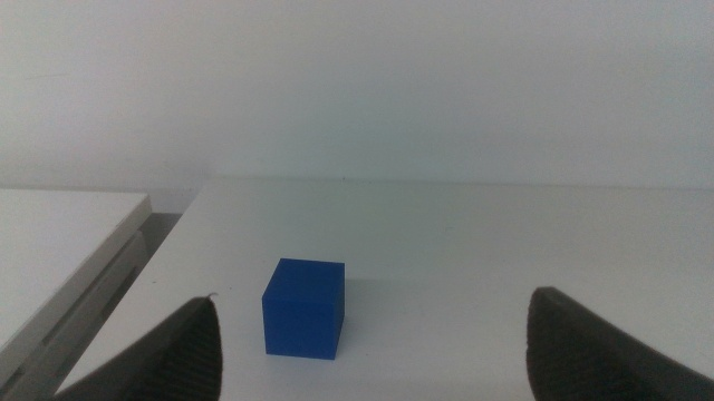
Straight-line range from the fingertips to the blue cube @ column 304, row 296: 23.2 centimetres.
